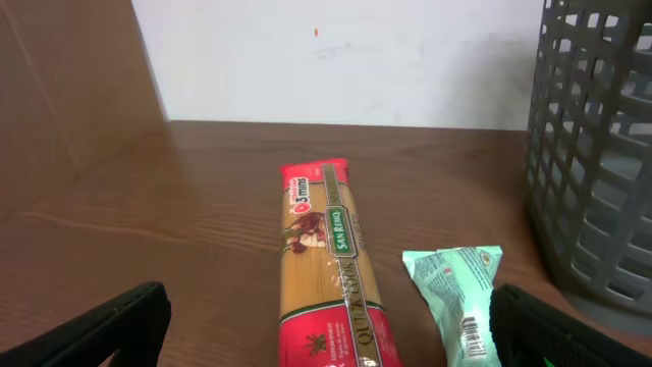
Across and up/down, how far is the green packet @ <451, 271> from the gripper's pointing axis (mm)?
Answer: It's 98 mm to the right and 105 mm down in the gripper's frame.
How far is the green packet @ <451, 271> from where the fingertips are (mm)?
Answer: Around 196 mm to the green packet @ <451, 271>.
